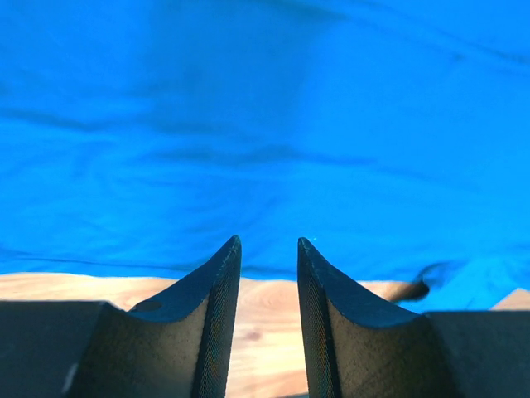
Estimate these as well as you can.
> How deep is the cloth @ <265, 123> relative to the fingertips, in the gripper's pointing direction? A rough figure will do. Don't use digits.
Nine centimetres
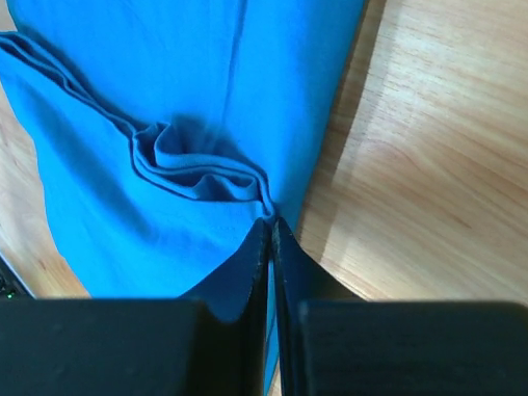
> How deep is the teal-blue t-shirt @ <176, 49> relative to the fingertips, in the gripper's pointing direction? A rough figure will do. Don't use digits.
Six centimetres
